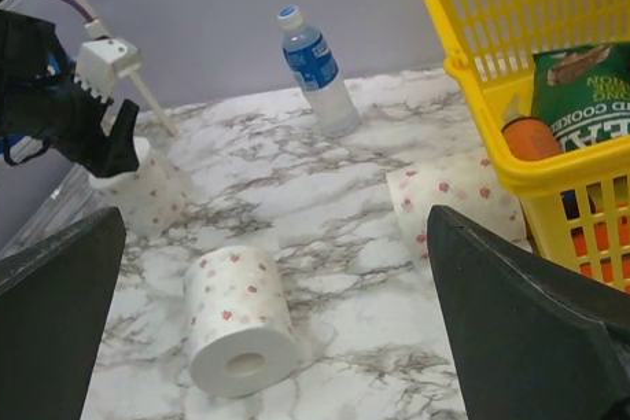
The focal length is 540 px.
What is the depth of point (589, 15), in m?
0.698
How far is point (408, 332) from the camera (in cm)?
54.5
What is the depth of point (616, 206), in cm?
36.3
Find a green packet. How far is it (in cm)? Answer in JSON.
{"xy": [589, 102], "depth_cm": 56.4}
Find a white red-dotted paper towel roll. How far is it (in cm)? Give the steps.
Location: (242, 345)
Opposite edges: (217, 251), (251, 392)
Size in the image = sqrt((251 - 217)**2 + (392 - 251)**2) = 145 px
True size ~ 15.0 cm
Depth = focal length * true size / size in the image = 540 * 15.0 / 145 = 55.9 cm
